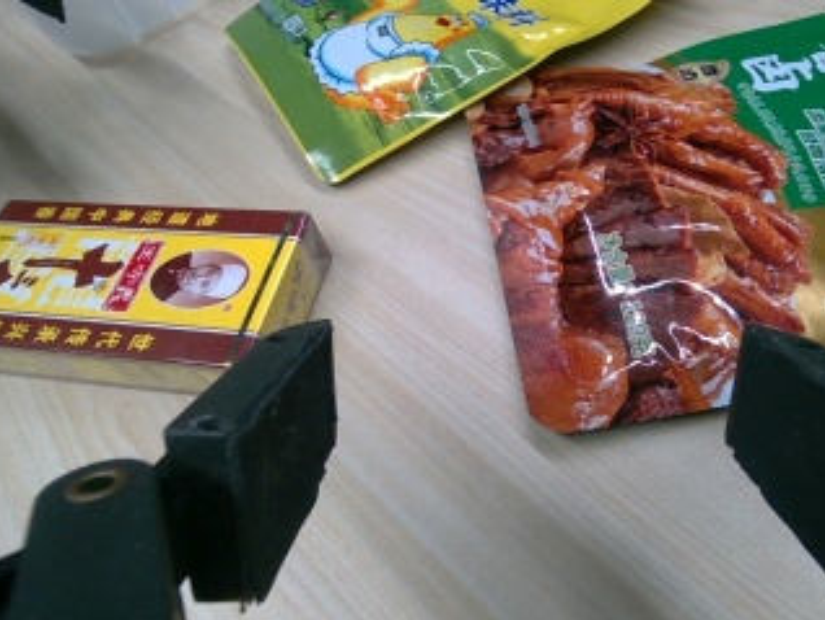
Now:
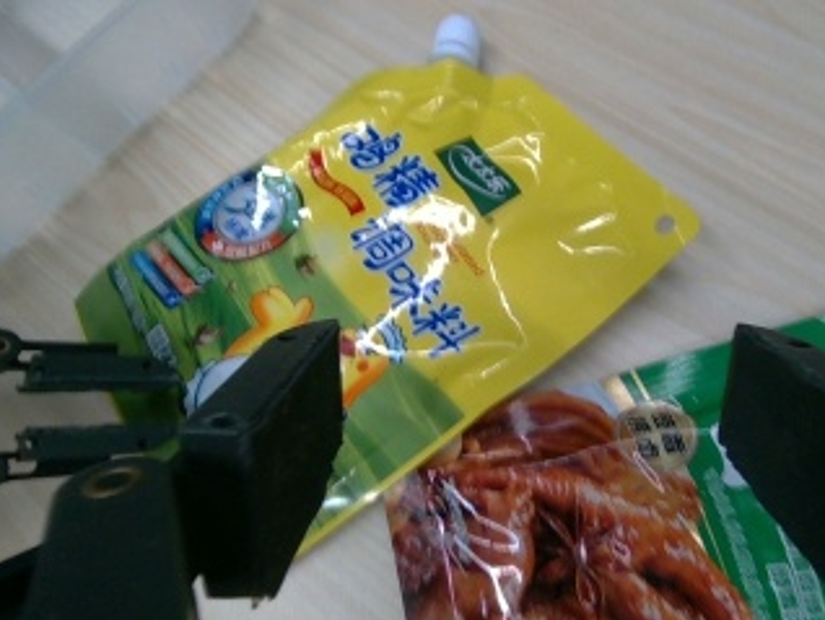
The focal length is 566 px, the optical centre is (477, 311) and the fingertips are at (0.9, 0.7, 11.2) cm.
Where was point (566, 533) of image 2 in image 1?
[621, 119]
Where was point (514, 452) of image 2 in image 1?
[576, 90]
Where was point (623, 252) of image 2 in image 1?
out of view
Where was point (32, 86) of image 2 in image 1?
out of view
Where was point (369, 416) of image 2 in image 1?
[460, 57]
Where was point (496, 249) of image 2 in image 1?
out of view
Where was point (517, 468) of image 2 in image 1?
[579, 93]
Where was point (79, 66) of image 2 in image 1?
out of view
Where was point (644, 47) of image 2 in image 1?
out of view
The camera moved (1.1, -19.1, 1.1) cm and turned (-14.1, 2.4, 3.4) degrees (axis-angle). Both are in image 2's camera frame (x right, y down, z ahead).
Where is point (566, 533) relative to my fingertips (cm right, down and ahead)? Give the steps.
Match in image 1: (621, 119)
Lens distortion: small
With the camera's turn undone = (621, 119) rotated by (14.1, -2.4, -3.4) degrees = (595, -60)
Parallax in y = -60 - 533 = -593 px
Pixels from centre = -60 - 311 = -371 px
Depth = (focal length * move down - pixels from centre * move ahead) / parallax = (566 * (-19.1) - (-371) * 1.1) / (-593) = (-10810.6 - (-408.1)) / (-593) = -10402.5 / (-593) = 17.5 cm
Right of the camera = (x - centre x) * depth / focal length = (566 - 477) * 17.5 / 566 = 2.8 cm
Down from the camera = (y - centre y) * depth / focal length = (533 - 311) * 17.5 / 566 = 6.9 cm
Offset = (right, down, depth) - fingertips = (2.8, 6.9, 17.5) - (0.9, 0.7, 11.2) = (1.9, 6.2, 6.3) cm
Between the fingers? no
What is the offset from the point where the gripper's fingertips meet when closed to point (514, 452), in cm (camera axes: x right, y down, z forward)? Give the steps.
Match in image 1: (576, 90)
Lens distortion: small
With the camera's turn undone = (576, 90) rotated by (14.1, -2.4, -3.4) degrees = (544, -95)
Parallax in y = -95 - 452 = -547 px
Pixels from centre = -95 - 311 = -406 px
Depth = (focal length * move down - pixels from centre * move ahead) / parallax = (566 * (-19.1) - (-406) * 1.1) / (-547) = (-10810.6 - (-446.6)) / (-547) = -10364 / (-547) = 18.9 cm
Right of the camera = (x - centre x) * depth / focal length = (514 - 477) * 18.9 / 566 = 1.2 cm
Down from the camera = (y - centre y) * depth / focal length = (452 - 311) * 18.9 / 566 = 4.7 cm
Offset = (right, down, depth) - fingertips = (1.2, 4.7, 18.9) - (0.9, 0.7, 11.2) = (0.3, 4.0, 7.7) cm
Between the fingers? no
